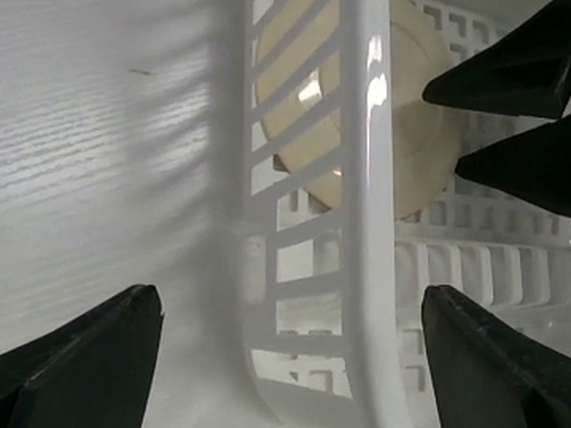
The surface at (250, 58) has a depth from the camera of 34.4cm.
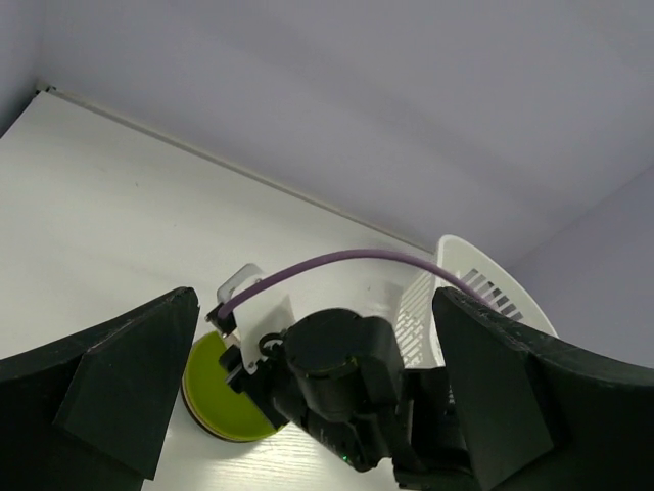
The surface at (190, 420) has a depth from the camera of 46.7cm.
